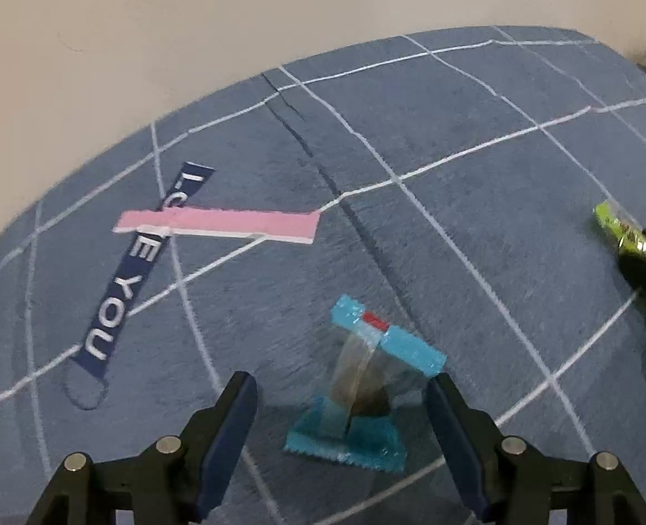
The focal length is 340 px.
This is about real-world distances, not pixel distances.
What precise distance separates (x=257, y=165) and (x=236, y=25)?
137mm

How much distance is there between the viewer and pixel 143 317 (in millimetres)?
153

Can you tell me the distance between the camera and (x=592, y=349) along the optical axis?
0.116 meters

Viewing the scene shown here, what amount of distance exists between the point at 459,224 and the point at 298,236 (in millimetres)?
79

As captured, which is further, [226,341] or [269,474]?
[226,341]

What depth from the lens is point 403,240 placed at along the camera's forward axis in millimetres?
156

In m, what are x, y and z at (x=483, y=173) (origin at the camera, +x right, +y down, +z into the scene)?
(0.090, -0.052, 0.173)

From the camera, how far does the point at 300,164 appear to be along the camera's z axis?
0.621 ft

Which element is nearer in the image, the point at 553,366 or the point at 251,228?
the point at 553,366

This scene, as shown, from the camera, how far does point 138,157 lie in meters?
0.222

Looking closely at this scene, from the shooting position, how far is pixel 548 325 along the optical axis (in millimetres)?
126

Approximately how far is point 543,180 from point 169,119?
0.274m

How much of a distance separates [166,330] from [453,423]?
0.130m

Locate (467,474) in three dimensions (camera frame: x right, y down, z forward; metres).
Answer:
(0.034, 0.050, 0.063)

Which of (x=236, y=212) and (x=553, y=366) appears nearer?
(x=553, y=366)

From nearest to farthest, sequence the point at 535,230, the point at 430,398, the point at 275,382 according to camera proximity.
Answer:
the point at 430,398 < the point at 275,382 < the point at 535,230

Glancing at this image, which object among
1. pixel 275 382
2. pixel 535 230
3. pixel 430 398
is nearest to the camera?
pixel 430 398

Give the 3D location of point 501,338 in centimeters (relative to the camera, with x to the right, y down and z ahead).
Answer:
(7.5, 3.1, 12.6)

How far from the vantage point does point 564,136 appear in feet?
0.609

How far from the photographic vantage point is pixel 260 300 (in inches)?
5.88

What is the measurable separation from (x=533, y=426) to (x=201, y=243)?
17.7 cm

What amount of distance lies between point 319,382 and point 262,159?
13.4 cm

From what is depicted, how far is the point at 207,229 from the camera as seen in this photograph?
0.574 feet
